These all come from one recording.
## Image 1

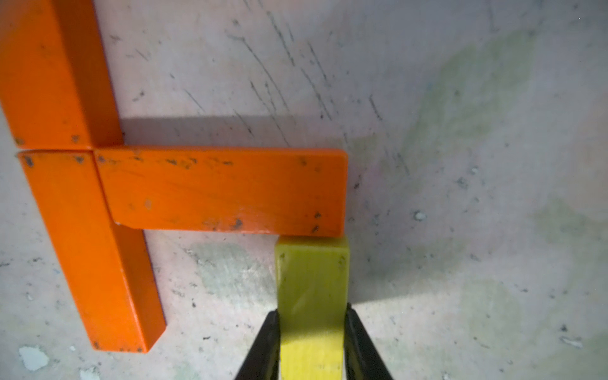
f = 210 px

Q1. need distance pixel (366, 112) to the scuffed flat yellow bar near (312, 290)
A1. 6.6 centimeters

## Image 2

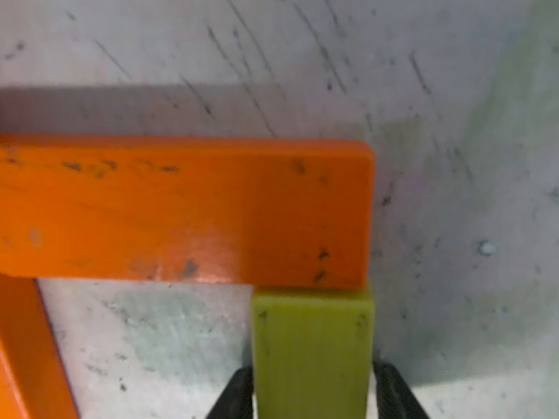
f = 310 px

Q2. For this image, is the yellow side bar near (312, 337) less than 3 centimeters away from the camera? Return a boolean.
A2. False

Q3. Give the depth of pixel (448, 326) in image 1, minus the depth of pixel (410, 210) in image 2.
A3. 2.7 centimeters

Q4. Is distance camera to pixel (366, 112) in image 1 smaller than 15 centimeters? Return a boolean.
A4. True

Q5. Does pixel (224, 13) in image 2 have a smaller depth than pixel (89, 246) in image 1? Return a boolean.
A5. True

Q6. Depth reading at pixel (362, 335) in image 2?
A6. 7.1 centimeters

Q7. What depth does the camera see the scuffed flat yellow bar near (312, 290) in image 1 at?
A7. 8.2 centimeters

